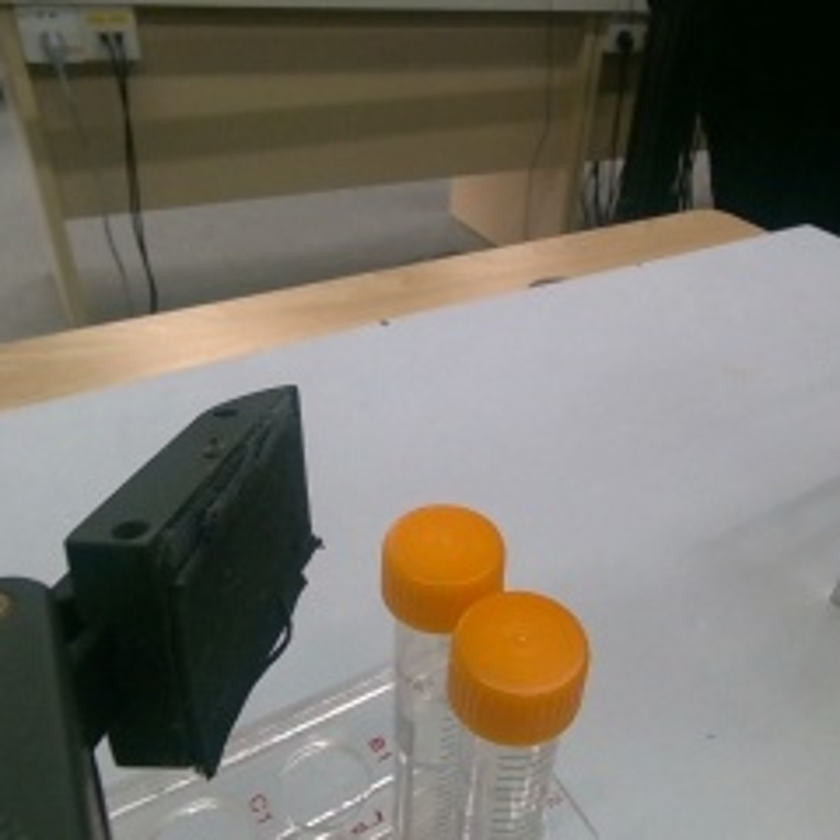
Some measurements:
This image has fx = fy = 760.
**Question:** Towing the wall socket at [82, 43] and the orange cap at [519, 645] away from the lens together, is the orange cap at [519, 645] the trailing one?
A. yes B. no
**Answer:** A

**Question:** In a left-right mirrored copy of the photo, which side of the wall socket is the orange cap at [519, 645] on, left or right?
A. right B. left
**Answer:** B

**Question:** Which side of the wall socket is the inner side, facing the orange cap at [519, 645], in the image, left or right?
A. right B. left
**Answer:** A

**Question:** With y growing downward, would a filter keeping objects whose y is greater than the y of the orange cap at [519, 645] keep the wall socket?
A. yes B. no
**Answer:** B

**Question:** For a loop over y counting down from height-1 in top-left-origin pixel coordinates, which is reached first, the wall socket or the orange cap at [519, 645]?
A. the orange cap B. the wall socket
**Answer:** A

